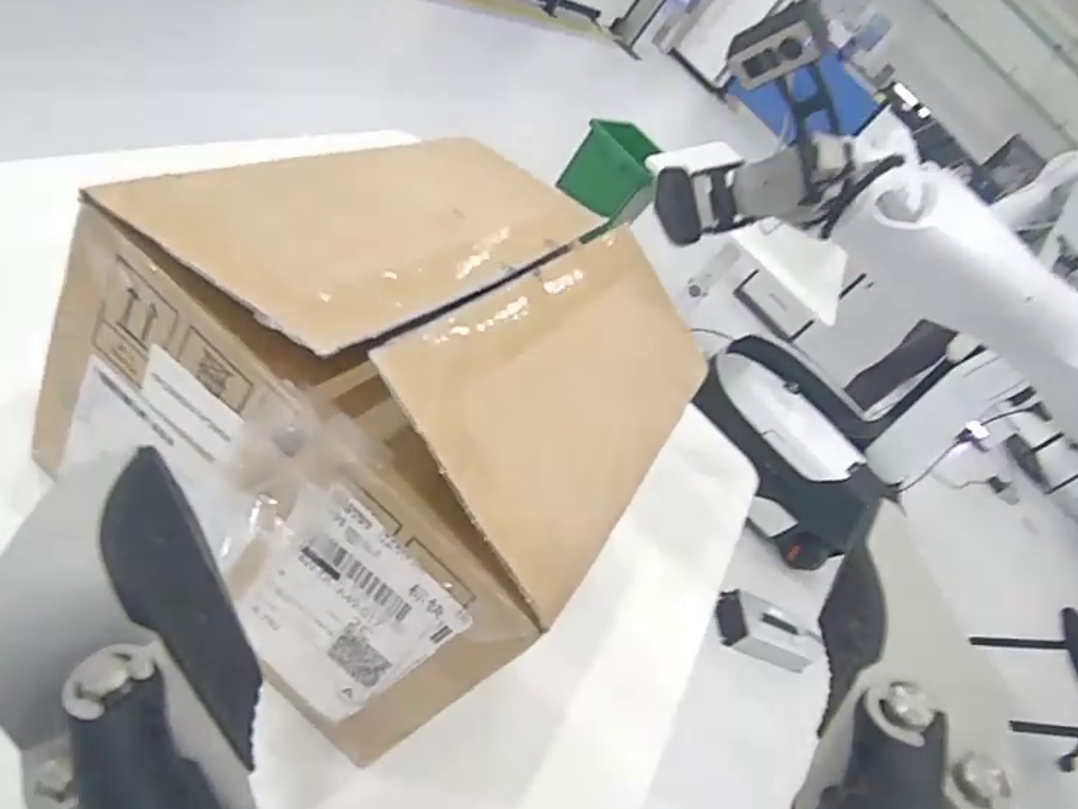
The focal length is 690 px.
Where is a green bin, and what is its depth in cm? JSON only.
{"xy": [608, 175], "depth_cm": 203.1}
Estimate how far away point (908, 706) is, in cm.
7.9
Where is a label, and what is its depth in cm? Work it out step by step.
Position in the image: (343, 616)
Opposite edges: (282, 553), (404, 675)
Size in pixels = sqrt((404 - 282)^2 + (675 - 553)^2) = 173 px
Actual size: about 7.3 cm
Depth = focal length * actual size / size in pixels = 690 * 7.3 / 173 = 29.1 cm
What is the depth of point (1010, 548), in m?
3.37
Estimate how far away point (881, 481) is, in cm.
196.2
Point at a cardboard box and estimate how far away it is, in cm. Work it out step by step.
Position in the image: (420, 297)
Opposite edges: (154, 178), (580, 580)
Size in pixels = sqrt((580 - 154)^2 + (580 - 178)^2) = 586 px
Actual size: about 23.5 cm
Depth = focal length * actual size / size in pixels = 690 * 23.5 / 586 = 27.7 cm
